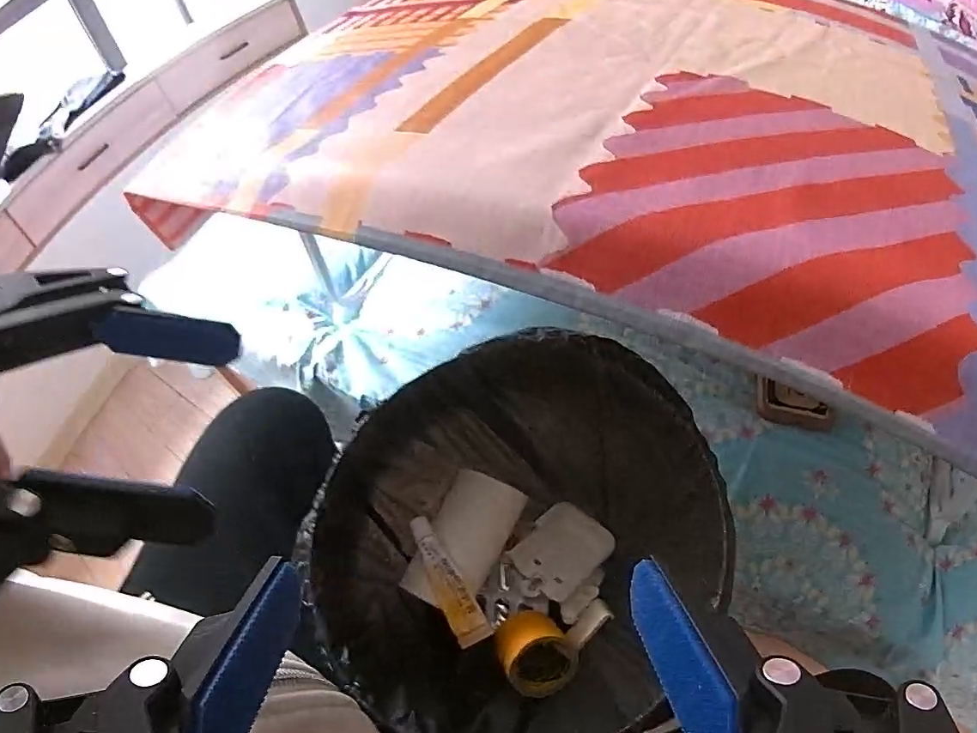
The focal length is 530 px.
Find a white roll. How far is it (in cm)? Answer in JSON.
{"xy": [482, 515], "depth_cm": 36.0}
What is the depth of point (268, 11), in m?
1.178
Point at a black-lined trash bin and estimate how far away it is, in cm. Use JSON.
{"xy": [684, 428], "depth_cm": 25.4}
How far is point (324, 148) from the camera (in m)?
0.272
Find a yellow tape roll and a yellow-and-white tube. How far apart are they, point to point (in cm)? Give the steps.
Yellow tape roll: pixel (539, 652), depth ≈ 31.8 cm
Yellow-and-white tube: pixel (447, 579), depth ≈ 34.2 cm
Difference in the image plane ≈ 7.4 cm
Depth difference = 34.2 - 31.8 = 2.4 cm
Straight-line distance = sqrt(difference in the image plane^2 + depth difference^2) = sqrt(7.4^2 + 2.4^2) = 7.8 cm
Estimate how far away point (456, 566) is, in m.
0.346
